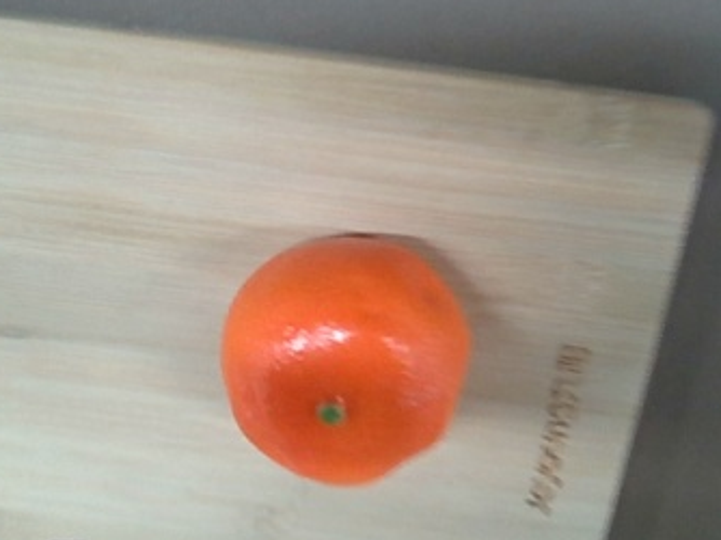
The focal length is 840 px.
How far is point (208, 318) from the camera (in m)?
0.288
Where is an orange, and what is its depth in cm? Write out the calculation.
Position in the image: (348, 335)
Opposite edges: (237, 423), (449, 290)
Apparent size = √((449 − 237)² + (423 − 290)²) = 250 px
Actual size ≈ 7.4 cm
Depth = focal length × actual size ÷ apparent size = 840 × 7.4 ÷ 250 = 24.9 cm
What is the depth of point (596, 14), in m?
0.258
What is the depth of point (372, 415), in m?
0.236
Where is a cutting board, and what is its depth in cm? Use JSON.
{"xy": [98, 182], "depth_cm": 27.2}
